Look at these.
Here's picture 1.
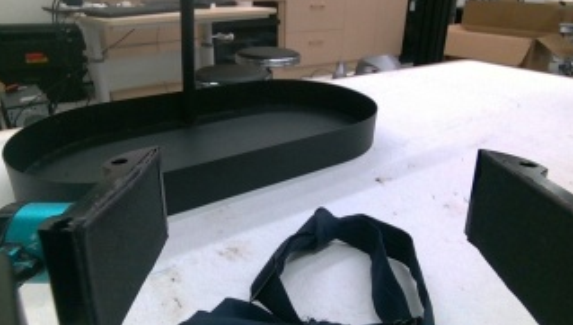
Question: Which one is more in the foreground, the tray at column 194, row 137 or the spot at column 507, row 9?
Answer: tray at column 194, row 137

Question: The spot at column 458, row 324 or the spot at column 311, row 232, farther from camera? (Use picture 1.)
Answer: spot at column 311, row 232

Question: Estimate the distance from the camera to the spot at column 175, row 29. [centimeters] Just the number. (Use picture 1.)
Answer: 253.5

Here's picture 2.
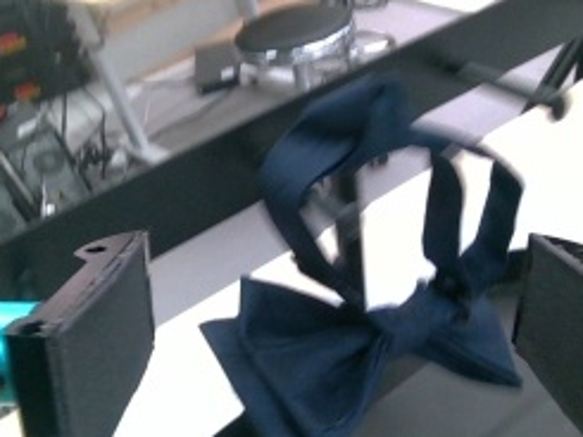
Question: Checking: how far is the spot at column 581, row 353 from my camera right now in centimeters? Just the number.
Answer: 8.3

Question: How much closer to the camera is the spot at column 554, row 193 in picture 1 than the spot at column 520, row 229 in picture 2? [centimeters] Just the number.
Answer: 27.8

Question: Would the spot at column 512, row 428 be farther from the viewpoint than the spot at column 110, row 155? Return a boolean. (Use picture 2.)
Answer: False

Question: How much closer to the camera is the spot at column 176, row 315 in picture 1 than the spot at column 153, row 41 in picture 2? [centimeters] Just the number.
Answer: 149.8

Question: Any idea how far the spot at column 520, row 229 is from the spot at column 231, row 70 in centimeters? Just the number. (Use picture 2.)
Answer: 199.2

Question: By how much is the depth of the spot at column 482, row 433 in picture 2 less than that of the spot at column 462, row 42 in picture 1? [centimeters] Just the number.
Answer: 178.3

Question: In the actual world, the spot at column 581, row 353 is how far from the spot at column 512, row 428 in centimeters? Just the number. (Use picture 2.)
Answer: 19.9

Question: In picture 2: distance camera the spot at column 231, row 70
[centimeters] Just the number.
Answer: 219.7

